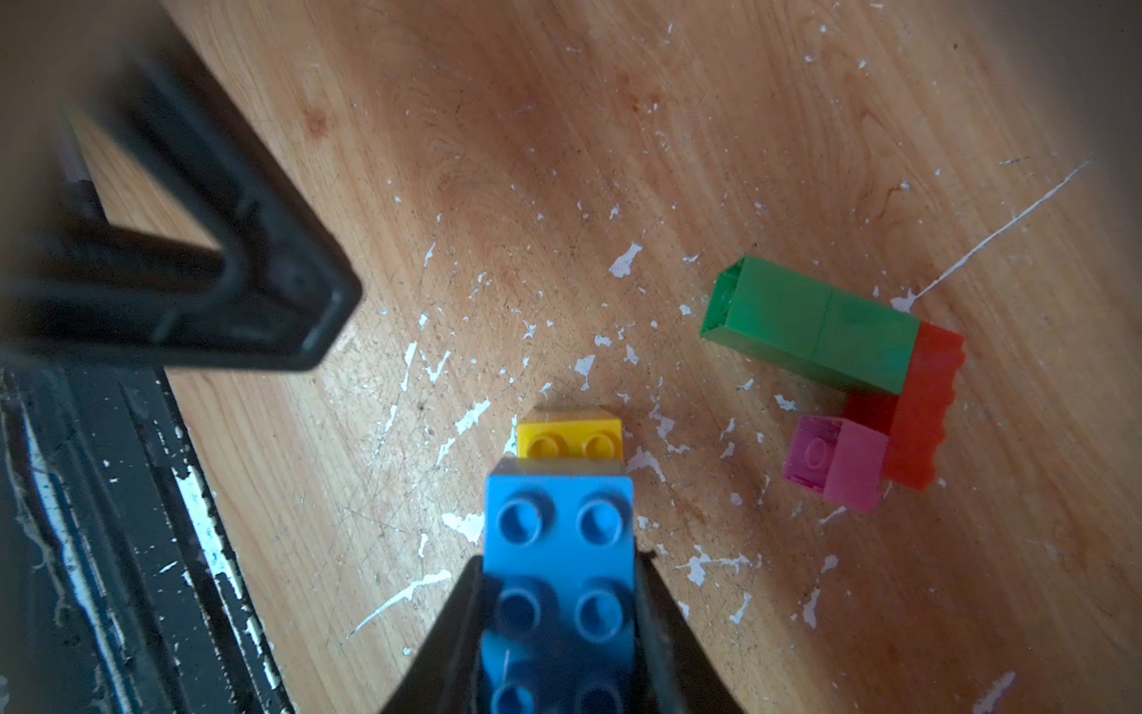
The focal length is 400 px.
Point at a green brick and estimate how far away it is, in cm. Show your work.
Pixel: (866, 340)
Edge pixels: (820, 333), (910, 361)
Size in the image = √((910 - 820)² + (361 - 333)²) = 94 px
Physical size ≈ 3.8 cm
Depth = focal length · physical size / size in the image = 400 · 3.8 / 94 = 16.2 cm
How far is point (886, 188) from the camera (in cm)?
20.4
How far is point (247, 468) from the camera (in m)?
0.19
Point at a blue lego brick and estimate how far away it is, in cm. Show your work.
Pixel: (557, 643)
Edge pixels: (485, 586), (633, 586)
Size in the image = 633 - 485 = 148 px
Physical size ≈ 3.1 cm
Depth = focal length · physical size / size in the image = 400 · 3.1 / 148 = 8.4 cm
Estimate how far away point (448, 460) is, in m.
0.19
